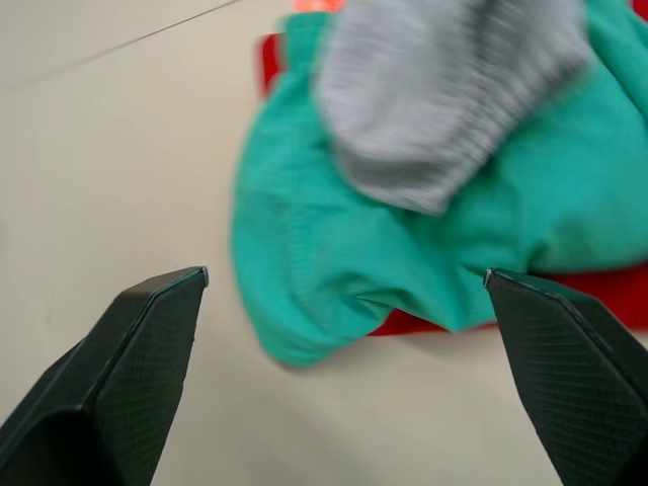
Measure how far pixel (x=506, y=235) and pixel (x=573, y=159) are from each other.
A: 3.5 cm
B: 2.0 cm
A

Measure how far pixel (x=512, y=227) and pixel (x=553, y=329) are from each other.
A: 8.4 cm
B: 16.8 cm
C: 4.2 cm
A

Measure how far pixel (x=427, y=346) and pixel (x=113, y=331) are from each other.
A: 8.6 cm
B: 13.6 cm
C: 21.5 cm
B

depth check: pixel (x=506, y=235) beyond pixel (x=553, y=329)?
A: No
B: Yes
B

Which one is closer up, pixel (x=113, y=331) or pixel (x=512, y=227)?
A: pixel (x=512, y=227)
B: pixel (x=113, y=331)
B

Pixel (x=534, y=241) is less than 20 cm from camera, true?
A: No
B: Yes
B

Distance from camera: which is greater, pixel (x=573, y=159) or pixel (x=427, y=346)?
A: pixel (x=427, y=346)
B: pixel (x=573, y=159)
A

